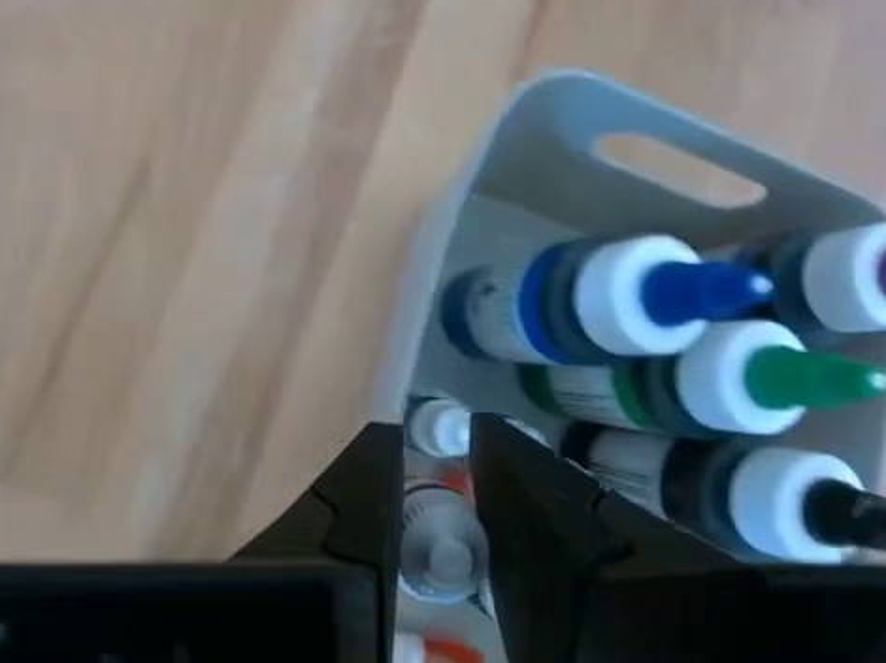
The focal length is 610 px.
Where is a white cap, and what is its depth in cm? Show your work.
Pixel: (853, 307)
Edge pixels: (855, 228), (871, 331)
Size in pixels = sqrt((871 - 855)^2 + (331 - 228)^2) = 104 px
Physical size ≈ 2.6 cm
Distance = focal length * physical size / size in pixels = 610 * 2.6 / 104 = 15.2 cm
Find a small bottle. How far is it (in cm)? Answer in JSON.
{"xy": [739, 387], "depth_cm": 14.2}
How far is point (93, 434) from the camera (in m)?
0.20
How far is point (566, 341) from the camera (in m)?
0.15
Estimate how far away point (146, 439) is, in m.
0.20
